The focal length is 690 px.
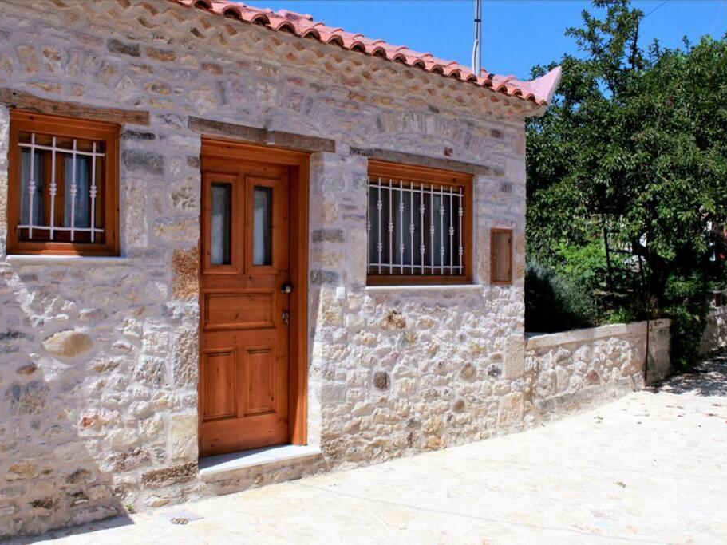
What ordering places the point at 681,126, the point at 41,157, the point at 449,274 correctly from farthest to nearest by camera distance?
the point at 681,126, the point at 449,274, the point at 41,157

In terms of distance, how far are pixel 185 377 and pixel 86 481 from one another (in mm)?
856

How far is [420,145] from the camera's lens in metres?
6.03

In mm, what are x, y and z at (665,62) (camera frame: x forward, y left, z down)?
(8982, -3935, -2731)

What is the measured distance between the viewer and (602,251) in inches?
538

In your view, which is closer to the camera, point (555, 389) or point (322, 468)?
point (322, 468)

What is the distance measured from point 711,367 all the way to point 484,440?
5.93 metres

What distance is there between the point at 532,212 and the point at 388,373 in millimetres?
4200

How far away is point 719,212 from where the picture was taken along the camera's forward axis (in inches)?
297

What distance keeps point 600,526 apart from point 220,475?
8.30 ft

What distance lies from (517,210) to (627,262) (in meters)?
7.04

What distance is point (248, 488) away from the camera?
191 inches

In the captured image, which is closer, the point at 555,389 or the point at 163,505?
the point at 163,505

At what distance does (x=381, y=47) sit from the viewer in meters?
5.31

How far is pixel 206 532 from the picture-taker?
4.06m

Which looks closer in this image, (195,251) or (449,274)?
(195,251)

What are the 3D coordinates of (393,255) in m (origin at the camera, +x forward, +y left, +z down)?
(6.06, -0.27, -0.15)

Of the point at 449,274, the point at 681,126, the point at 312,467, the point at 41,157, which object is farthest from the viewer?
the point at 681,126

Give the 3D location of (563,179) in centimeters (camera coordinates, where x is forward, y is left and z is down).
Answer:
(848, -246, -115)

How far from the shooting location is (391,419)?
226 inches

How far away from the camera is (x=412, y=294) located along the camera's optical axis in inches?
234

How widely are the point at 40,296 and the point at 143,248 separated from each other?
0.68 metres

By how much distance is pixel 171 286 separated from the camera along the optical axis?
4520 millimetres
